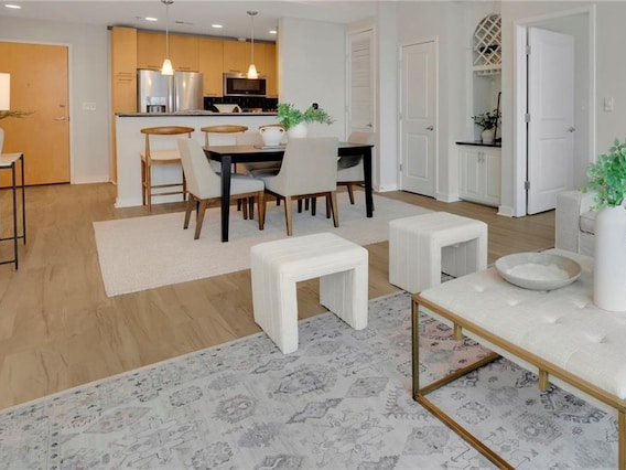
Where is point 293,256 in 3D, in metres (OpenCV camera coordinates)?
(-0.09, 0.10, 2.19)

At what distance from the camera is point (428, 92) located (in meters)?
5.91

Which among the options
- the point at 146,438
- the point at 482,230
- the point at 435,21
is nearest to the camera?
the point at 146,438

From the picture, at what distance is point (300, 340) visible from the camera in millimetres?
2256

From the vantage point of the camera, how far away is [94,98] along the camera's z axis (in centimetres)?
747

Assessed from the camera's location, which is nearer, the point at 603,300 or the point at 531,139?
the point at 603,300

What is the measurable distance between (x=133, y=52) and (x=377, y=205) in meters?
4.60

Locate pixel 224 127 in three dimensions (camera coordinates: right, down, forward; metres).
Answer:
(-1.00, -1.21, 5.39)

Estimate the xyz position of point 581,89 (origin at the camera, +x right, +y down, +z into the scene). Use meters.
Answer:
(2.87, -1.55, 5.10)

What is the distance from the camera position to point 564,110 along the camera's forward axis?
5.01m

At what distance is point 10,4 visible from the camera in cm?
607

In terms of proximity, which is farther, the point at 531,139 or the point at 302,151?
the point at 531,139

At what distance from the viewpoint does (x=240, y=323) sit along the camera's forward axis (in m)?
2.46

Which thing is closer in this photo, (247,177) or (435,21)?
(247,177)

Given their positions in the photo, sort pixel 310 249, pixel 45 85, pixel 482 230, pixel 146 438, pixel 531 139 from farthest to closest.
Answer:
1. pixel 45 85
2. pixel 531 139
3. pixel 482 230
4. pixel 310 249
5. pixel 146 438

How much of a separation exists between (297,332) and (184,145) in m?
2.35

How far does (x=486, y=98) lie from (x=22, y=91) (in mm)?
6524

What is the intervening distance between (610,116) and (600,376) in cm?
364

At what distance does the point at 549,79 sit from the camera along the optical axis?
478 centimetres

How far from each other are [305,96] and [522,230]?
3748 mm

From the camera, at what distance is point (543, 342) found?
1.38 m

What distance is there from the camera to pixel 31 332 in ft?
7.83

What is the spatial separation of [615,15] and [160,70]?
247 inches
